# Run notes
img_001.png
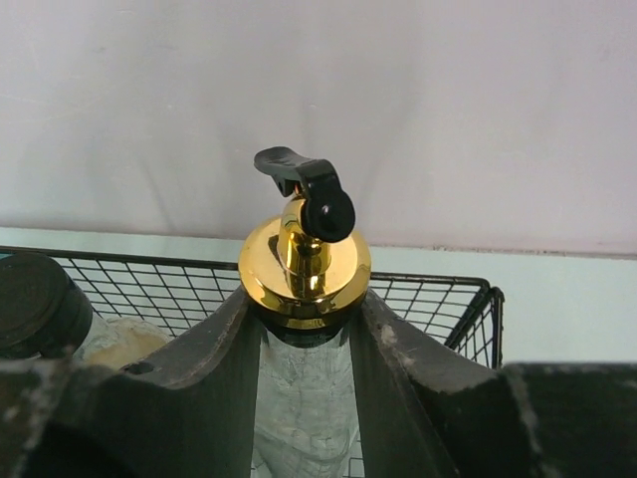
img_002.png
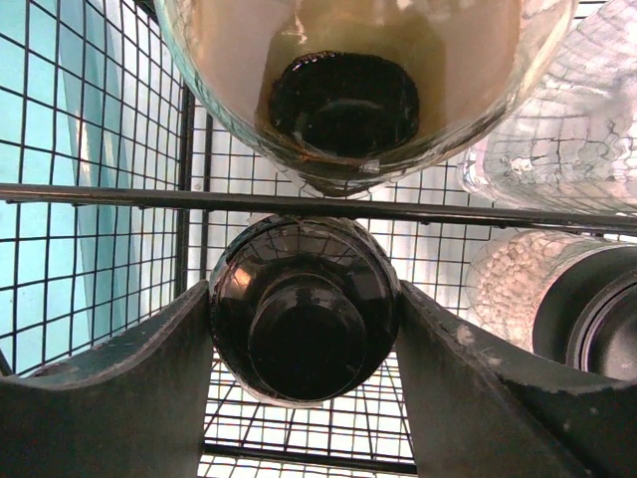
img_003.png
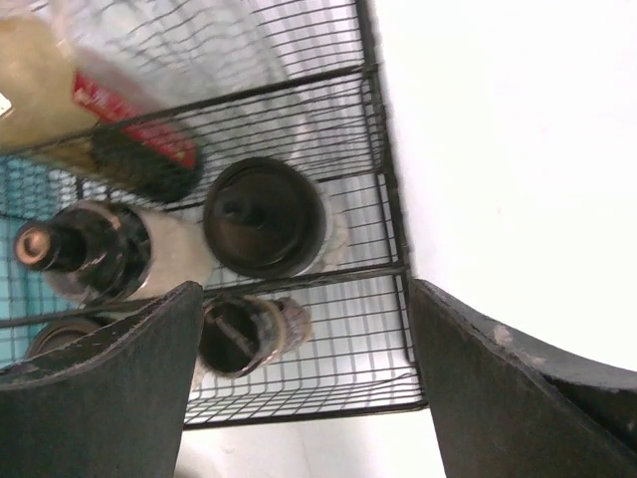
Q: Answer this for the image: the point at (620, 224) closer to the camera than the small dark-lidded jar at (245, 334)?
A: No.
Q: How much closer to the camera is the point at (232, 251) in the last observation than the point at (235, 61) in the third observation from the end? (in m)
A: 0.097 meters.
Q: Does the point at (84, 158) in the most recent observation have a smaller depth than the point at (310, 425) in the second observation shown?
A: Yes.
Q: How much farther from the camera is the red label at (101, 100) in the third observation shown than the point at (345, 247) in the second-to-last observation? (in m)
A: 0.094 meters.
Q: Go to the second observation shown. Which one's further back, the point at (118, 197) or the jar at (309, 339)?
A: The jar at (309, 339).
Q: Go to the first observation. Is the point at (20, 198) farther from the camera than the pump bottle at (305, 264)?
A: Yes.
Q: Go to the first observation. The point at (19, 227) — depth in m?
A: 0.482 meters.
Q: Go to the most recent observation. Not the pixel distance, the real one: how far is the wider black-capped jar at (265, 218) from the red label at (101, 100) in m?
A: 0.101 meters.
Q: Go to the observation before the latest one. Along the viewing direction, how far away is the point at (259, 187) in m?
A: 0.260 meters.
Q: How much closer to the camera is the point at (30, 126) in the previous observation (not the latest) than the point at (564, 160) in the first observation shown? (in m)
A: 0.108 meters.
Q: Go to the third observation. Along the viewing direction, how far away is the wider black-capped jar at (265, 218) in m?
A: 0.206 meters.
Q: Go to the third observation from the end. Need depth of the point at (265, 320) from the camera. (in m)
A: 0.120 meters.
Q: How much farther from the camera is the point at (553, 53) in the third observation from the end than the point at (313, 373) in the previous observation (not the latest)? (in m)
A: 0.196 meters.
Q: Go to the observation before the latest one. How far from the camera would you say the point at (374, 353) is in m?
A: 0.117 meters.
